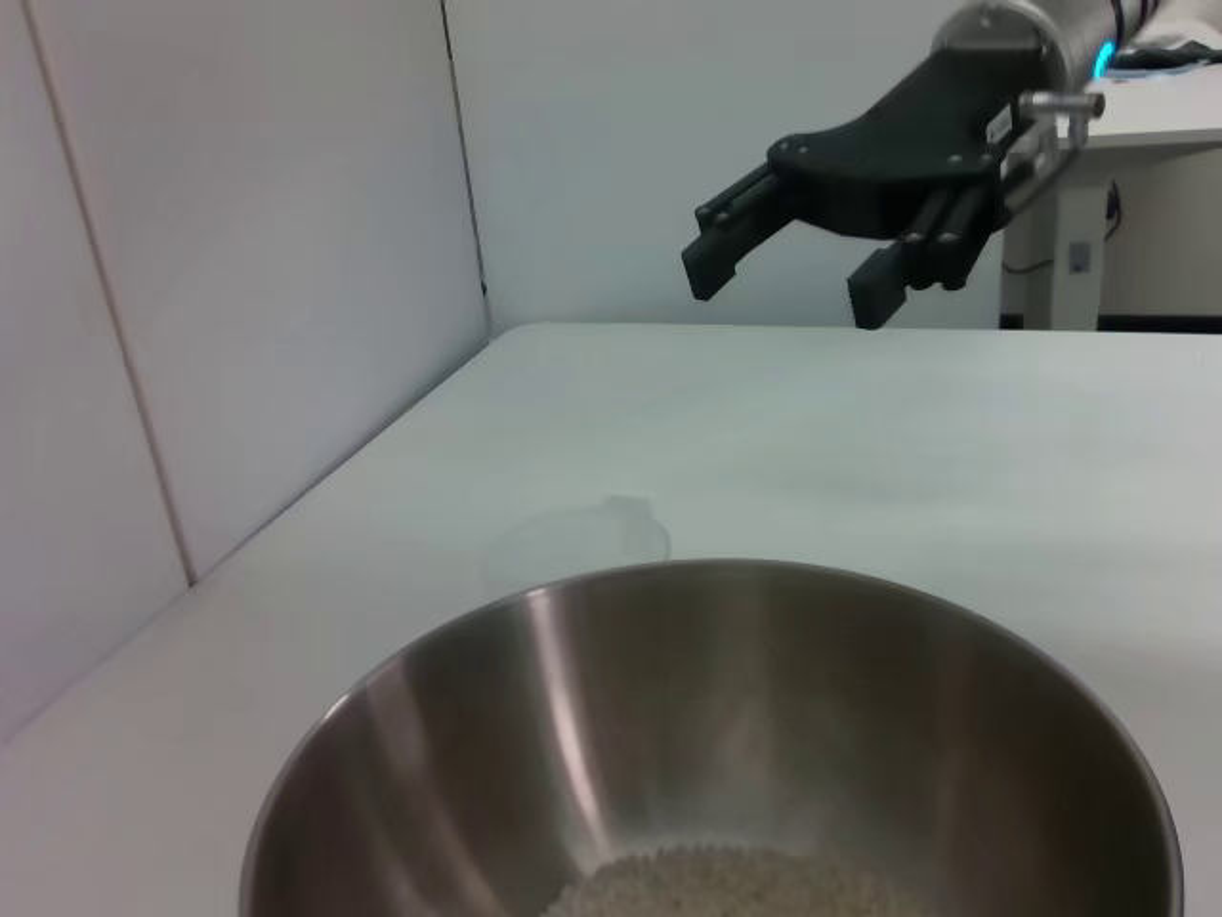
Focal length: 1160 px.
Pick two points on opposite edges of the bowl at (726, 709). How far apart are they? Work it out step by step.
Real span ≈ 21.7 cm
Opposite edges: (306, 738), (1131, 738)
Span in pixels = 1131 - 306 = 825 px
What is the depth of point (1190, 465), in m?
0.599
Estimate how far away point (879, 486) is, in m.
0.613
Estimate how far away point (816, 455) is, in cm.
65.4
